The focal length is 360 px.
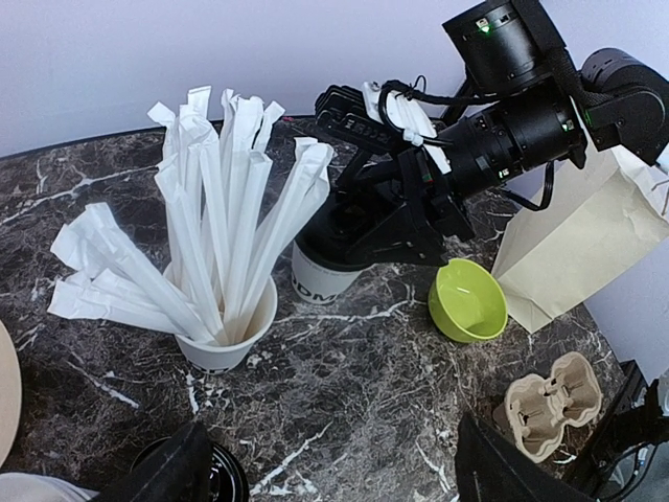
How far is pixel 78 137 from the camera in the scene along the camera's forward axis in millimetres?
446

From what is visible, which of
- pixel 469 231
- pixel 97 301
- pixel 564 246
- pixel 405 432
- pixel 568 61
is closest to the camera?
pixel 97 301

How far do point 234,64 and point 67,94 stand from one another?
0.847 ft

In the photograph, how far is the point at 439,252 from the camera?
0.255 m

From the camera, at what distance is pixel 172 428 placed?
0.277 meters

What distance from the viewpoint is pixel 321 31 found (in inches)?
19.96

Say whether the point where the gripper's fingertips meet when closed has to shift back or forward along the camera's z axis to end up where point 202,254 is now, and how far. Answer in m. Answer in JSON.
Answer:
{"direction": "forward", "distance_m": 0.102}

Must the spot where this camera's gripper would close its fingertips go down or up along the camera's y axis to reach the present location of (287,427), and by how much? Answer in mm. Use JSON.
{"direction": "down", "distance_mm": 112}

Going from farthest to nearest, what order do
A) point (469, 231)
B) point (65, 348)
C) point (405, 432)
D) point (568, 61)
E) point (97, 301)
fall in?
point (405, 432)
point (65, 348)
point (469, 231)
point (568, 61)
point (97, 301)

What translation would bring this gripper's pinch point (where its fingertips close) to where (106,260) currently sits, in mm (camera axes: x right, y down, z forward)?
(-97, -50, 42)

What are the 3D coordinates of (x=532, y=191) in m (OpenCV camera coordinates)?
(0.462, -0.135, 0.703)

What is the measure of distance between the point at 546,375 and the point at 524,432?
0.109 metres

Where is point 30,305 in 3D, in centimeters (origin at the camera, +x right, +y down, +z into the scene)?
(-30.9, 5.6, 28.5)

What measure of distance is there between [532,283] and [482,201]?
0.830ft

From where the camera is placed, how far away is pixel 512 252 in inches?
19.03

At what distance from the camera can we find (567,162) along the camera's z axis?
0.464m

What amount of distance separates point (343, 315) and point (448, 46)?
1.998ft

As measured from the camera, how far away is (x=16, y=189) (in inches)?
13.68

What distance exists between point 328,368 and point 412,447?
12.5 cm

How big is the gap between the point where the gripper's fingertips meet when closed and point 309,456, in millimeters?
251

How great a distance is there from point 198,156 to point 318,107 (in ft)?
0.269

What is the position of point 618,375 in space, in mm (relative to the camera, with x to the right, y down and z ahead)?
(557, 235, 496)

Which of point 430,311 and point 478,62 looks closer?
point 478,62

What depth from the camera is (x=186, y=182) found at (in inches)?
7.40

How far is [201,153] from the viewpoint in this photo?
18.8 centimetres

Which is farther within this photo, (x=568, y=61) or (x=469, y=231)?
(x=469, y=231)

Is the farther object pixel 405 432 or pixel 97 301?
pixel 405 432
